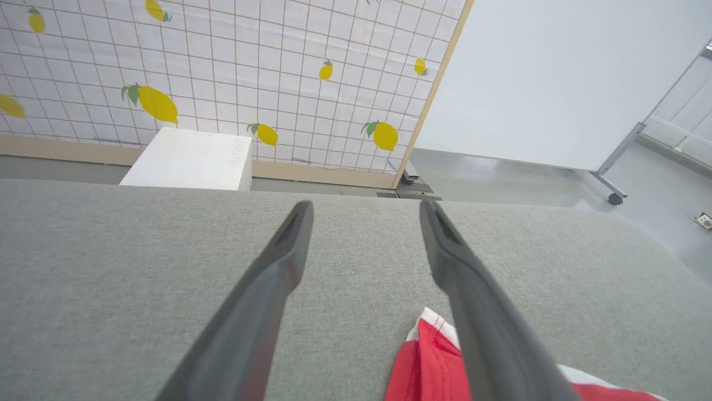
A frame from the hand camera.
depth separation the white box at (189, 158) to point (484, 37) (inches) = 7.7
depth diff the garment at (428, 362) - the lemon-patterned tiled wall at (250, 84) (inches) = -17.4
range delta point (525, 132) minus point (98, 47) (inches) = 20.5
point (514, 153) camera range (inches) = 43.2
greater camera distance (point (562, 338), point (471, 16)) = point (471, 16)
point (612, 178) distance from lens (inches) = 54.8
